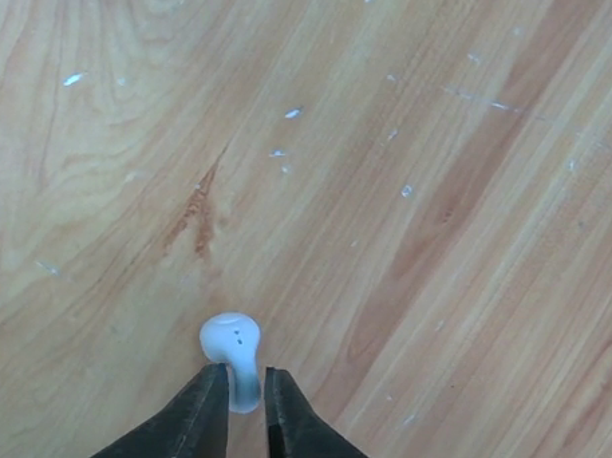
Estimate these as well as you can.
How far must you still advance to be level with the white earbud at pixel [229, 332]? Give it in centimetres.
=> The white earbud at pixel [229, 332] lies ahead of the gripper tips, along the gripper axis, by 1.5 cm.
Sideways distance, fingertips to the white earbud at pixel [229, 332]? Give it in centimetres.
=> Measured left/right from the fingertips, the white earbud at pixel [229, 332] sits 0.5 cm left.
